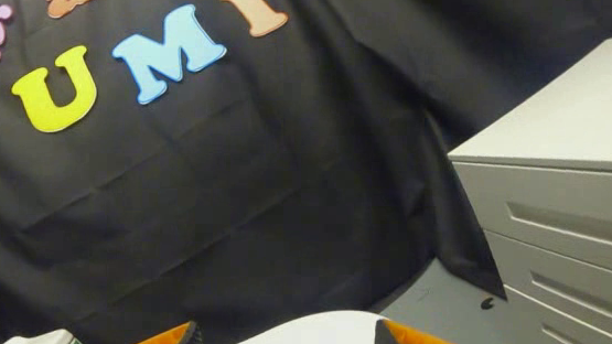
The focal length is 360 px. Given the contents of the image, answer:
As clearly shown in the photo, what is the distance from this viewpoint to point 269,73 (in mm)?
1166

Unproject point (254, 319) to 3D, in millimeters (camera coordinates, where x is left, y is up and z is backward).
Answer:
(156, -518, -1016)

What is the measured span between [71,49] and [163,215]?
786mm

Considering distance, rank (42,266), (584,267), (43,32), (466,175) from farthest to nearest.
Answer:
(43,32) > (42,266) > (466,175) > (584,267)

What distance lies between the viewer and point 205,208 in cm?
105.3

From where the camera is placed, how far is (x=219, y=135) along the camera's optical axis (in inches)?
43.65

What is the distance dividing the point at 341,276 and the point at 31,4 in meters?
1.709

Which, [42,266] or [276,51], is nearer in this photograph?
[42,266]

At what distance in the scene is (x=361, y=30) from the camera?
1.101 m

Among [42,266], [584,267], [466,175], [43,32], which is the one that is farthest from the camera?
[43,32]

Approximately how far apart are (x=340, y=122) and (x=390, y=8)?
18.52 inches

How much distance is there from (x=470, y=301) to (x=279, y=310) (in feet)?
1.867

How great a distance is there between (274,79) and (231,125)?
228 mm

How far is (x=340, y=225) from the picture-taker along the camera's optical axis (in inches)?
44.97

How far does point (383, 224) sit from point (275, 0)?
1014 millimetres

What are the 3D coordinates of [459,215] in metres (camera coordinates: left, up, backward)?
(-0.502, -0.161, -1.101)

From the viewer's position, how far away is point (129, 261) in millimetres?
957

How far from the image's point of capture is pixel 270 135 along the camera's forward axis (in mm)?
1144

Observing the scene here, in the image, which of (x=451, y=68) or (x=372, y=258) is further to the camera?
(x=372, y=258)

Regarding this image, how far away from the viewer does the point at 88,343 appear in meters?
0.834

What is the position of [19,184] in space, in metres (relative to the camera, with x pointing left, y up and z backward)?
(0.915, -0.043, -0.893)

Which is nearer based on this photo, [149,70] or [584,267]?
[584,267]

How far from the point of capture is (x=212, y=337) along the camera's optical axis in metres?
0.967
